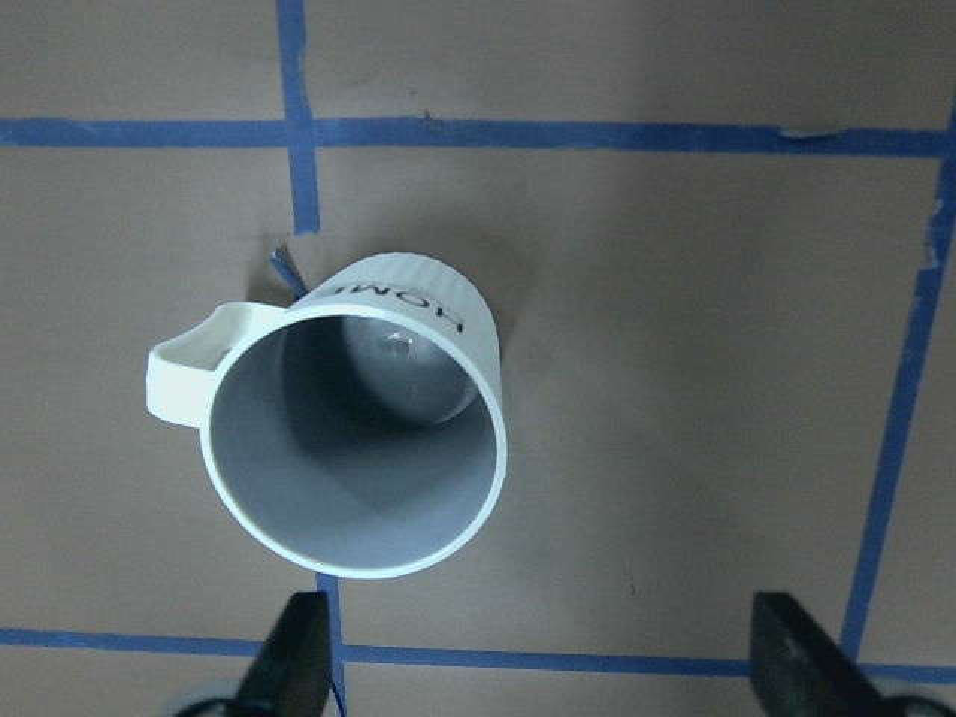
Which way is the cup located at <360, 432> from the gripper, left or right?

Left!

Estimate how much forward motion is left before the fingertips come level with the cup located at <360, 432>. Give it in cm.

12 cm or so.

